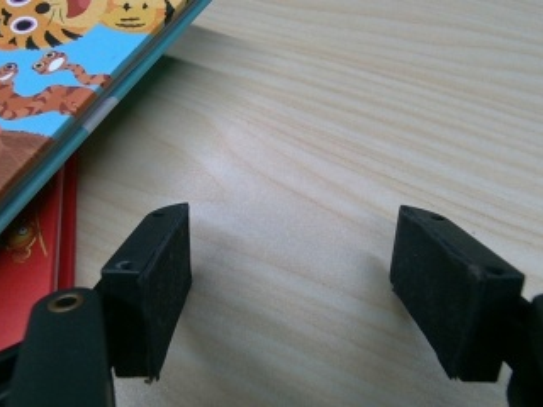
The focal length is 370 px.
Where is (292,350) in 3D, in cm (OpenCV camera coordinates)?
(0.5, 3.9, 9.7)

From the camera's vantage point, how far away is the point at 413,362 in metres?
0.097

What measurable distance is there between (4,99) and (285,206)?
8.5 cm

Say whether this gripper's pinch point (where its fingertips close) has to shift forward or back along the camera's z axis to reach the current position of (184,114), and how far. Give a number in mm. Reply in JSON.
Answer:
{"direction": "forward", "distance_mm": 26}

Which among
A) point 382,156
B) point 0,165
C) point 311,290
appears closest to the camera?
point 0,165

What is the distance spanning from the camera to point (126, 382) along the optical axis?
8.4 centimetres

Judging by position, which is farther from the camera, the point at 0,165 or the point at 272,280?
the point at 272,280

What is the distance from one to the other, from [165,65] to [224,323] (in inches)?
4.33

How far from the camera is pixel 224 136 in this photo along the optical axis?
0.134 metres

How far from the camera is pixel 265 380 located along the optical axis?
0.305 feet

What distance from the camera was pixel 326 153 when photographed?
0.132m

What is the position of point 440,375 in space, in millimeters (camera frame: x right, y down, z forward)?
(43, 44, 95)

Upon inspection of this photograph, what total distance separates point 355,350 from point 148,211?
0.242ft

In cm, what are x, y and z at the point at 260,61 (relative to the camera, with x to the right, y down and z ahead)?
(-0.5, -6.0, 15.6)

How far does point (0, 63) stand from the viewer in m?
0.100

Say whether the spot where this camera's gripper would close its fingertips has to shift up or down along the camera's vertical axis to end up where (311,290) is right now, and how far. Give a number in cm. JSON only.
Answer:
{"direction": "down", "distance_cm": 1.8}

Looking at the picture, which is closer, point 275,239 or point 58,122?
point 58,122

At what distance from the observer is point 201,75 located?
15.1cm

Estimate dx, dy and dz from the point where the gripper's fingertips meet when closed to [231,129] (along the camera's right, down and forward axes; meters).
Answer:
(-0.019, -0.034, 0.023)

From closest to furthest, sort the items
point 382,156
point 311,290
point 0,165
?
point 0,165
point 311,290
point 382,156

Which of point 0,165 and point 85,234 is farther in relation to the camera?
point 85,234

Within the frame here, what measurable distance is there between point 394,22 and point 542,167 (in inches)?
3.56

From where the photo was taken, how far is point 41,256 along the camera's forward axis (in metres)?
0.096

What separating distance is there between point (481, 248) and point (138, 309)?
0.064m

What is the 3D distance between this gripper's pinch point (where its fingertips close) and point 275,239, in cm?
0.5

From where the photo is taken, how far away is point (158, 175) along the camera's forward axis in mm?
124

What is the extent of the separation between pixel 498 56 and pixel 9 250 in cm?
19.6
